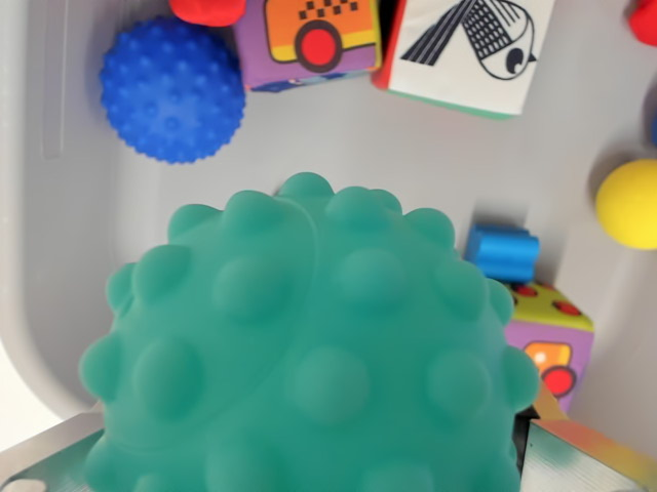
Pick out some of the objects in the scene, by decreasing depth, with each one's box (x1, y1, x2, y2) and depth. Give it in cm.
blue plastic block: [465, 224, 540, 283]; 36.6 cm
yellow ball: [596, 159, 657, 249]; 33.9 cm
blue spiky ball: [101, 17, 245, 164]; 29.0 cm
white cube with bird: [375, 0, 554, 118]; 28.4 cm

